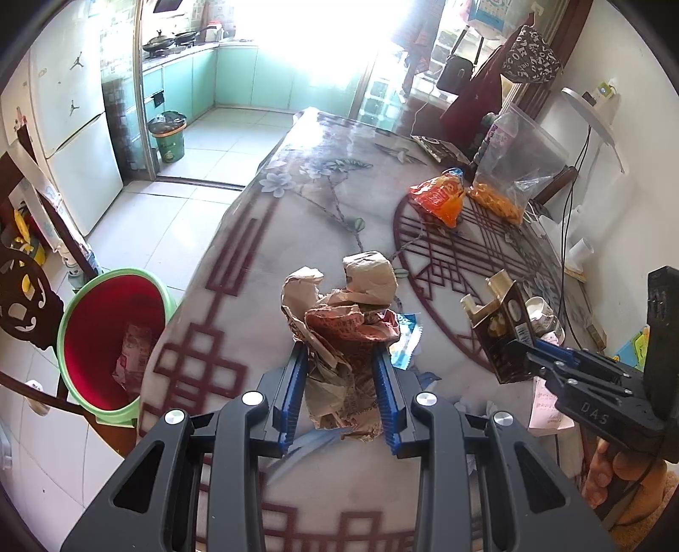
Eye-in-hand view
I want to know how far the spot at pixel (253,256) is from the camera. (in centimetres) 30.5 centimetres
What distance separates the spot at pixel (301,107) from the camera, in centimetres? 214.2 centimetres
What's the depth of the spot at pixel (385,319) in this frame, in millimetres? 118 millimetres
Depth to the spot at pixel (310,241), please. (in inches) 13.4 inches
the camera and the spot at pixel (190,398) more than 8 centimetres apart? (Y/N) Y
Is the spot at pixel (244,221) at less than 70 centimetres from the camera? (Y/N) Y
